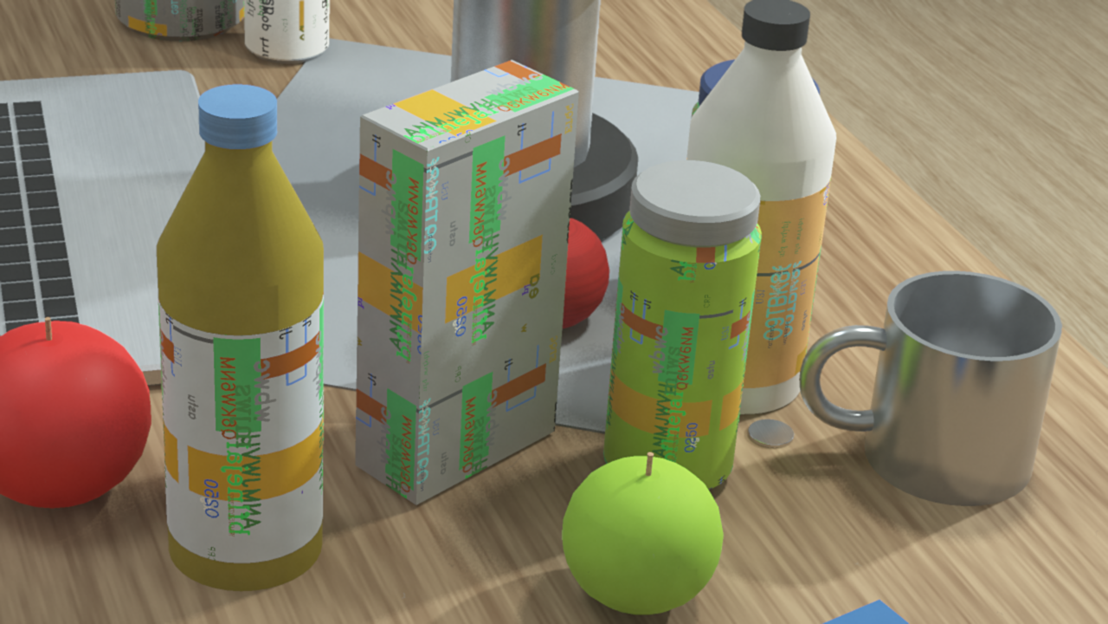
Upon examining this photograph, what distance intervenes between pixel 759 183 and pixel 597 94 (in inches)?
14.91

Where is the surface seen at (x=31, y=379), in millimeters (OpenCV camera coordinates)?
(-220, 28, 911)

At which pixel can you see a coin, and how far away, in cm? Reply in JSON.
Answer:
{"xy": [770, 433], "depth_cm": 103.3}

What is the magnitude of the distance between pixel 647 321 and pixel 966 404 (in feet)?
0.50

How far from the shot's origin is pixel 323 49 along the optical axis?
53.85 inches

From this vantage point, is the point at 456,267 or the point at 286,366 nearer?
the point at 286,366

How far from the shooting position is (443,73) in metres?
1.36

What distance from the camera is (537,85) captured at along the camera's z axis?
93.5 centimetres

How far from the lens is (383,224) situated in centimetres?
91.4

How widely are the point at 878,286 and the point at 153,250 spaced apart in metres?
0.39

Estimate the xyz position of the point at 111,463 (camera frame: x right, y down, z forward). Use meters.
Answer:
(-0.190, 0.065, 0.926)

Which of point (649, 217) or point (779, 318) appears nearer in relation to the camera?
point (649, 217)

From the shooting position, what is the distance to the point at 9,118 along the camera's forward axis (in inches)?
48.99

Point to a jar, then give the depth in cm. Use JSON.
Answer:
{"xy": [683, 317], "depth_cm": 92.9}

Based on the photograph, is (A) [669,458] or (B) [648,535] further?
(A) [669,458]

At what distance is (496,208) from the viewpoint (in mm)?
924

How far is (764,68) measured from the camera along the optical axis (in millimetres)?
976

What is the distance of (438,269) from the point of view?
0.91 meters

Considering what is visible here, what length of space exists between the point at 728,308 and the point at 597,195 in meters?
0.24
